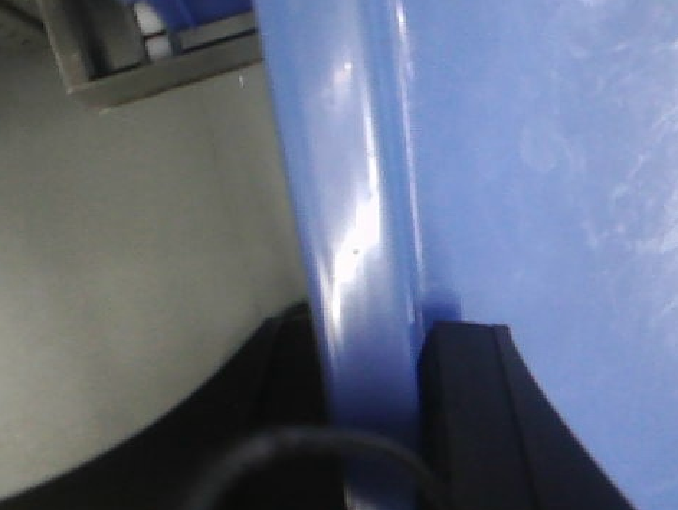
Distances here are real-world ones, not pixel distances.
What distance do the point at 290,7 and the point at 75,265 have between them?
0.930 meters

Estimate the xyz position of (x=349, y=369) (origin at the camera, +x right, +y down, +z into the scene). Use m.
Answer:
(0.001, 0.015, 0.092)

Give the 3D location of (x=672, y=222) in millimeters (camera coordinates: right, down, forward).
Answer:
(71, -7, 148)

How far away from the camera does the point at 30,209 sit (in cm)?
96.0

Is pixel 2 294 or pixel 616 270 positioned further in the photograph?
pixel 2 294

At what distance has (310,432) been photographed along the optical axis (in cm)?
8.8

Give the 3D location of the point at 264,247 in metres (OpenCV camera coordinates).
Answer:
(-0.125, -0.014, 1.199)

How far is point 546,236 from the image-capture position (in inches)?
6.01

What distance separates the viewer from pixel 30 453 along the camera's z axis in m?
1.174

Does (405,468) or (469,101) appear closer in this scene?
(405,468)

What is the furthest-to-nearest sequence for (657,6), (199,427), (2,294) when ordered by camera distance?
(2,294), (657,6), (199,427)

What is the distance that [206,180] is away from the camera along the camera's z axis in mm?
1020

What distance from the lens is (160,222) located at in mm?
957

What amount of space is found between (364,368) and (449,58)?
72 mm

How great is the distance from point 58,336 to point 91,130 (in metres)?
0.280

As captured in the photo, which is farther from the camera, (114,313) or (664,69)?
(114,313)

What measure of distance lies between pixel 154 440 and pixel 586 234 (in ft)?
0.350

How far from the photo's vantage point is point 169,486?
69mm

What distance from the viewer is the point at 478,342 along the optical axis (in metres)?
0.104

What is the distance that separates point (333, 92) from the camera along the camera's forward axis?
0.281ft

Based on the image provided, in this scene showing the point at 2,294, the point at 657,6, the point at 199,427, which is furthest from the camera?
the point at 2,294

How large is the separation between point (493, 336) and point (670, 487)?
0.098 meters
